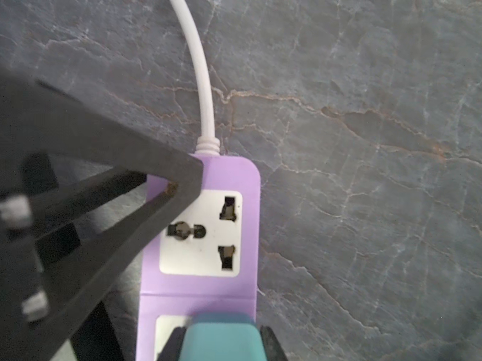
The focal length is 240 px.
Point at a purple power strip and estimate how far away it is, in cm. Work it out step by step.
Position in the image: (172, 295)
Edges: (141, 273), (256, 282)
Size in the image = √((256 − 141)² + (282 − 273)²) = 115 px
Actual size ≈ 4.8 cm
Depth = focal length × actual size / size in the image = 240 × 4.8 / 115 = 10.0 cm
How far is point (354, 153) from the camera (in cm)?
13.5
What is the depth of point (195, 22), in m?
0.14
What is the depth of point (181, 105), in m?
0.14
